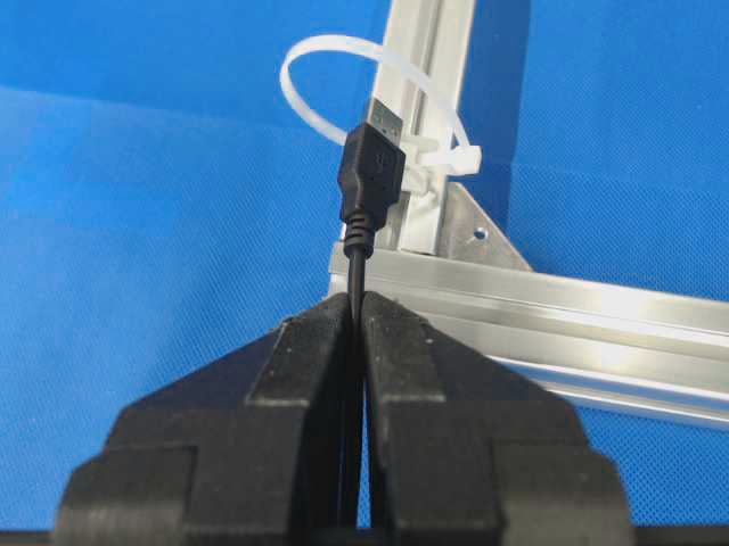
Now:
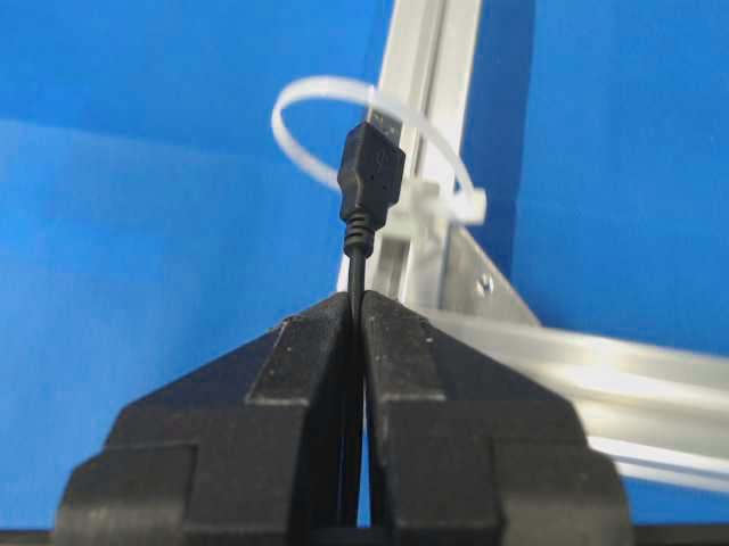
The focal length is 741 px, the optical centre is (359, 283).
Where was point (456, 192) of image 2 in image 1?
[454, 148]
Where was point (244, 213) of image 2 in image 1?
[253, 173]
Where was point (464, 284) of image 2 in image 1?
[460, 234]
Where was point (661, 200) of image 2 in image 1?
[650, 162]
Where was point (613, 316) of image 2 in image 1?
[603, 269]
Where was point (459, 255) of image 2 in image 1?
[456, 207]
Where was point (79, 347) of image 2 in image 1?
[97, 296]
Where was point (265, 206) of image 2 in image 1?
[273, 166]
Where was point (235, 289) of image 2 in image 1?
[244, 243]
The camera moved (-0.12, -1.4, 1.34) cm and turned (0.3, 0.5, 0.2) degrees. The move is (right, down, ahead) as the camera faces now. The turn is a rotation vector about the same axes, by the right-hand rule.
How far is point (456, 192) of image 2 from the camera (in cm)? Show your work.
Same point in image 1: (454, 148)
Lens distortion: small
Without the rotation = (454, 148) rotated by (-0.3, -0.5, -0.2) degrees = (447, 152)
Disparity in y = 152 - 192 = -40 px
Pixels from centre = 152 - 283 = -131 px
Depth = (focal length * move down - pixels from centre * move ahead) / disparity = (741 * (-1.4) - (-131) * 1.34) / (-40) = (-1037.4 - (-175.54)) / (-40) = -861.86 / (-40) = 21.5 cm
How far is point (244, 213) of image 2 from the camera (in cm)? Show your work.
Same point in image 1: (253, 173)
Lens distortion: small
Without the rotation = (253, 173) rotated by (-0.3, -0.5, -0.2) degrees = (246, 177)
Disparity in y = 177 - 213 = -36 px
Pixels from centre = 177 - 283 = -106 px
Depth = (focal length * move down - pixels from centre * move ahead) / disparity = (741 * (-1.4) - (-106) * 1.34) / (-36) = (-1037.4 - (-142.04)) / (-36) = -895.36 / (-36) = 24.9 cm
